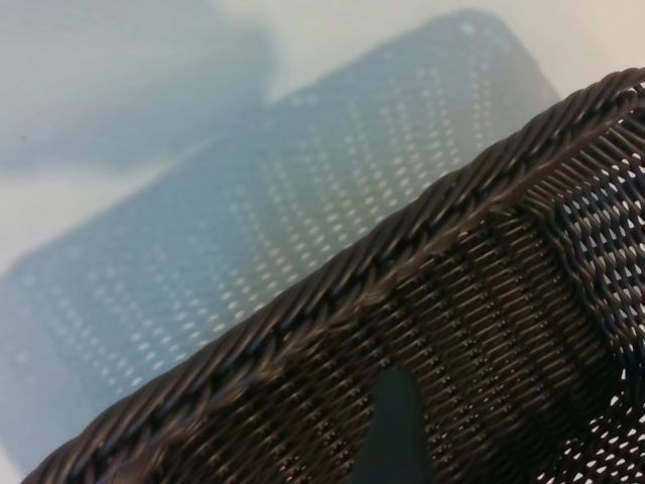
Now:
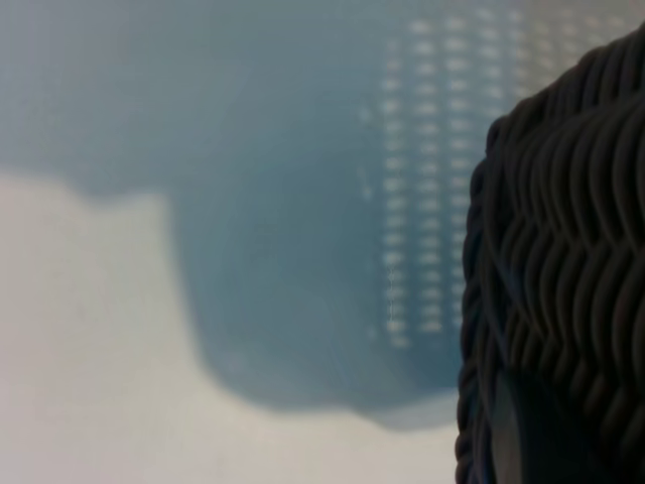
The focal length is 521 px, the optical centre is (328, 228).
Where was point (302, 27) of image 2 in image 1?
[317, 151]
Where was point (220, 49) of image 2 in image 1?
[267, 165]
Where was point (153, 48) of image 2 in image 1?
[228, 165]
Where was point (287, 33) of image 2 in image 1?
[308, 155]
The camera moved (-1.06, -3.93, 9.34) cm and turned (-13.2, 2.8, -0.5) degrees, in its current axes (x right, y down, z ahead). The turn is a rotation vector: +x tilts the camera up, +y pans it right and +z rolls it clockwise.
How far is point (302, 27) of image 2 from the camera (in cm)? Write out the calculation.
Match in image 1: (317, 151)
Lens distortion: small
Without the rotation = (317, 151) rotated by (13.2, -2.8, 0.5) degrees = (291, 21)
Disparity in x = 291 - 302 = -11 px
Pixels from centre = 291 - 328 = -37 px
Depth = (focal length * move right - pixels from centre * move ahead) / disparity = (521 * (-1.06) - (-37) * 9.34) / (-11) = (-552.26 - (-345.58)) / (-11) = -206.68 / (-11) = 18.8 cm
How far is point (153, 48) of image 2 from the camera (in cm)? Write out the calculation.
Match in image 1: (228, 165)
Lens distortion: small
Without the rotation = (228, 165) rotated by (13.2, -2.8, 0.5) degrees = (196, 35)
Disparity in x = 196 - 153 = 43 px
Pixels from centre = 196 - 328 = -132 px
Depth = (focal length * move right - pixels from centre * move ahead) / disparity = (521 * (-1.06) - (-132) * 9.34) / 43 = (-552.26 - (-1232.88)) / 43 = 680.62 / 43 = 15.8 cm
